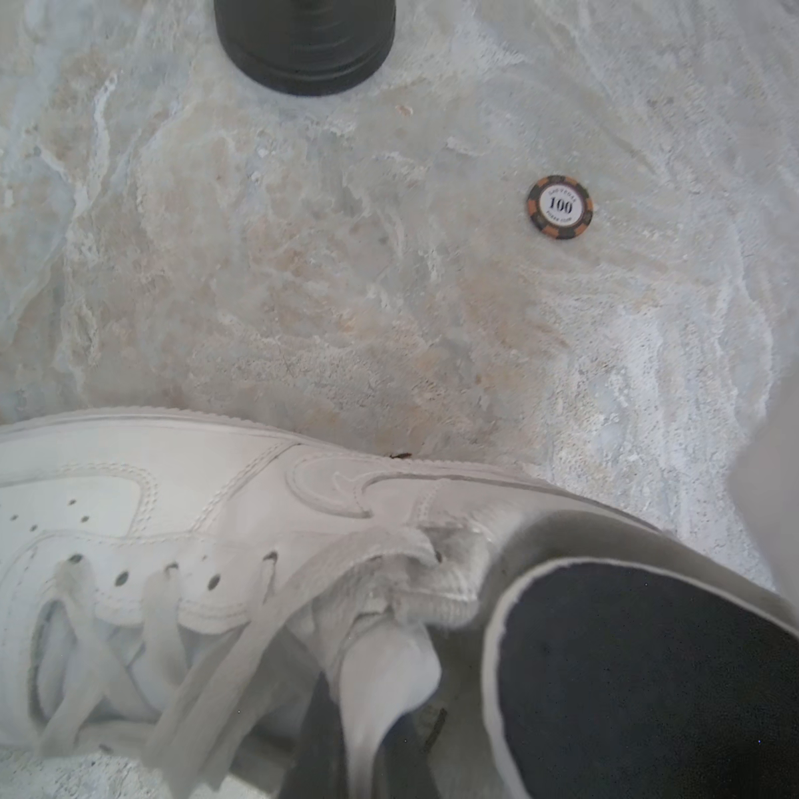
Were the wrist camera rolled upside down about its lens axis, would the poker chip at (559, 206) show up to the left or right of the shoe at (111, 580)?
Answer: left
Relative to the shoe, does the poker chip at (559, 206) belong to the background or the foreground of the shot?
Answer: the background
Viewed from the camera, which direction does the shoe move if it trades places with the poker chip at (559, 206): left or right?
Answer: right
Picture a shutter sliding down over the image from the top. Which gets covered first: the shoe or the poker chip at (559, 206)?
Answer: the poker chip
